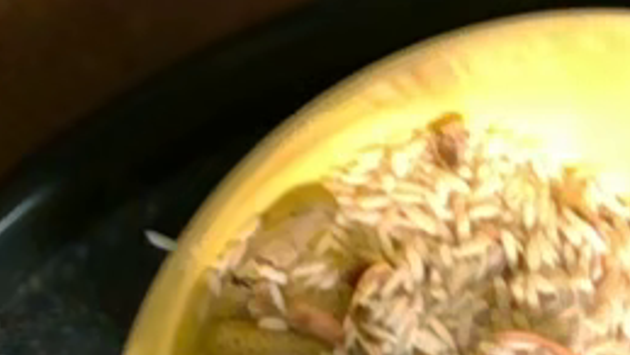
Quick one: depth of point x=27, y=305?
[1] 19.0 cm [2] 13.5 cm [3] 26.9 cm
2
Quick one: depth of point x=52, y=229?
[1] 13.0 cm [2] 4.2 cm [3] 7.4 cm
1
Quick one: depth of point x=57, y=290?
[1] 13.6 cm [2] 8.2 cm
1
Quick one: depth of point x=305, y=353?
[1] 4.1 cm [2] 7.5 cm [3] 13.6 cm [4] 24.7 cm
3
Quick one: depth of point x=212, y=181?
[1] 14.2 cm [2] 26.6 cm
1
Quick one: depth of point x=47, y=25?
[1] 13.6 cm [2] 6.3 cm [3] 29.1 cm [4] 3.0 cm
1
